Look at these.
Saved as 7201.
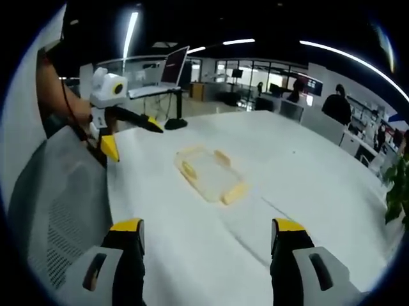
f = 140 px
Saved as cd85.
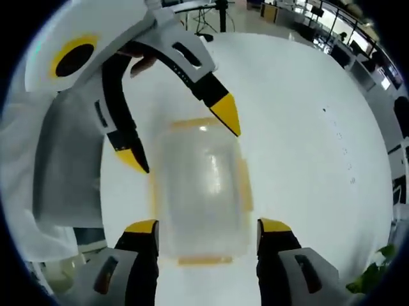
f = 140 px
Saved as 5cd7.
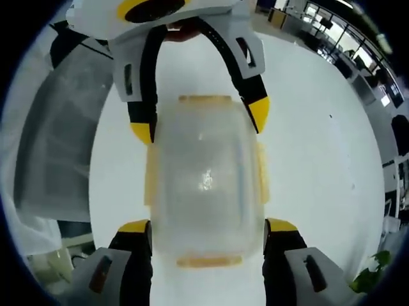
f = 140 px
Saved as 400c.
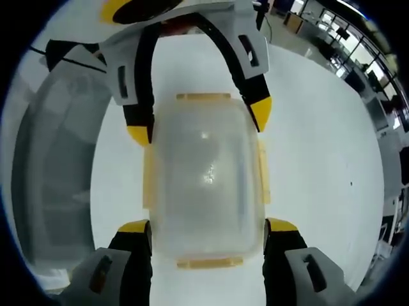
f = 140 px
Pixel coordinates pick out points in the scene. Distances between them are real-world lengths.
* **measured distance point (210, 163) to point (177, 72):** 8.4 in.
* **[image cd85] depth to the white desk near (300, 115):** 9.8 in.
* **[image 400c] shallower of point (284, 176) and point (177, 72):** Point (284, 176).
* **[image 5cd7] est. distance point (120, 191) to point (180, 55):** 13.7 in.
